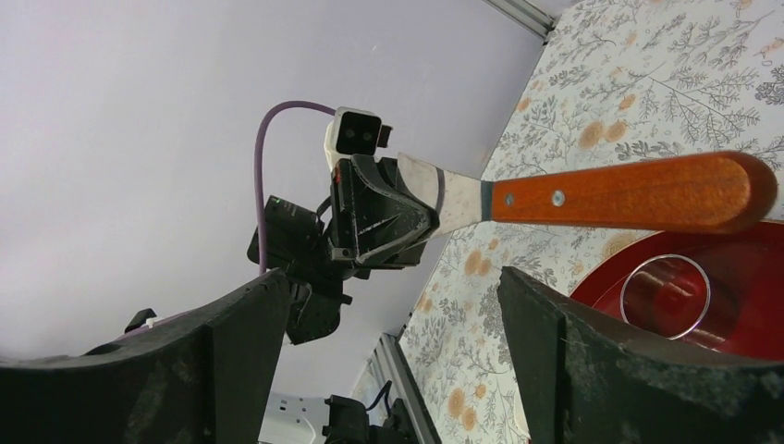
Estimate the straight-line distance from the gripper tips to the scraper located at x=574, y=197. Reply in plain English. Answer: The scraper located at x=574, y=197 is 83 millimeters away.
